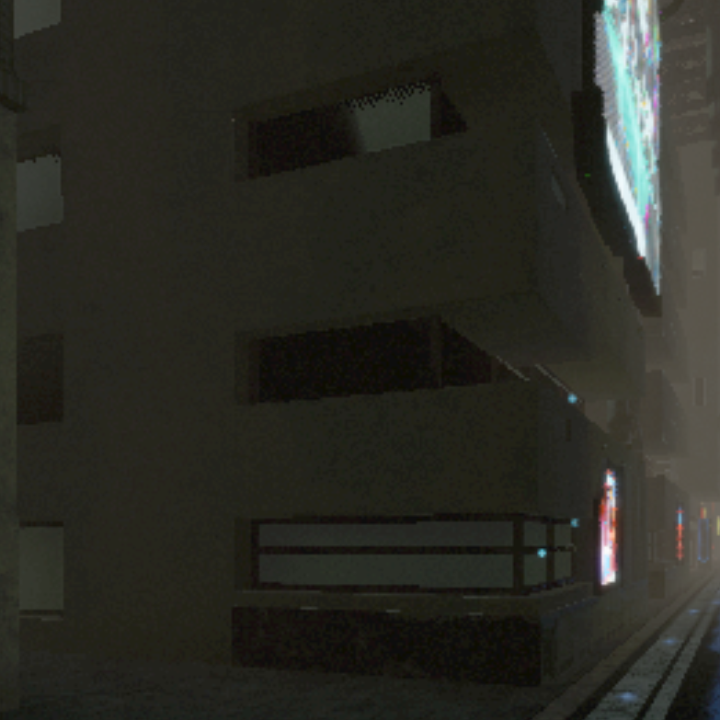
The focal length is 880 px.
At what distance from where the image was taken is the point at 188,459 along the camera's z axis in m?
12.1

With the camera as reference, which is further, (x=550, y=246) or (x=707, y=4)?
(x=707, y=4)

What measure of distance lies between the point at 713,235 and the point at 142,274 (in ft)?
123

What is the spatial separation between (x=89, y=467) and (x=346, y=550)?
417cm

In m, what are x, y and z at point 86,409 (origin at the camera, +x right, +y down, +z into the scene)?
(-4.08, 0.76, 12.93)

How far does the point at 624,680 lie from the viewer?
1076 cm

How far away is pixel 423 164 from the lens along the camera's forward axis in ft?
37.7

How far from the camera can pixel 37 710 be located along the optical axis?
26.3 ft

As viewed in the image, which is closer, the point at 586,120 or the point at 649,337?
the point at 586,120

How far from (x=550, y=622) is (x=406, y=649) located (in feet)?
5.66

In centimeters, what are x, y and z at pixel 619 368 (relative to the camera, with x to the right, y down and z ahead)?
(495, 31, 1797)

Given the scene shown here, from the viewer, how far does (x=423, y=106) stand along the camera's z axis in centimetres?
1222

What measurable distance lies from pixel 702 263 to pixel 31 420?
3746cm

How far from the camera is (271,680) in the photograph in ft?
32.9

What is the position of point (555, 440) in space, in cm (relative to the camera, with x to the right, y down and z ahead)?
(242, 107, 1135)

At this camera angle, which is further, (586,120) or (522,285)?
(586,120)

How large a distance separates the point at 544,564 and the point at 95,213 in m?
8.24

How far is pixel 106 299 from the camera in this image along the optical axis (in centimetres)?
1312

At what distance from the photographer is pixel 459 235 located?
11.2m

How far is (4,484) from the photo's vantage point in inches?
331

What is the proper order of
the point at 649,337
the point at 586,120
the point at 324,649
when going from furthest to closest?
the point at 649,337
the point at 586,120
the point at 324,649

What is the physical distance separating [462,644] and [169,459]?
484 cm

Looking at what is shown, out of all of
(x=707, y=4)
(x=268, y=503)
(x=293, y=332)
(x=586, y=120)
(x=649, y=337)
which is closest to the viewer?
(x=268, y=503)
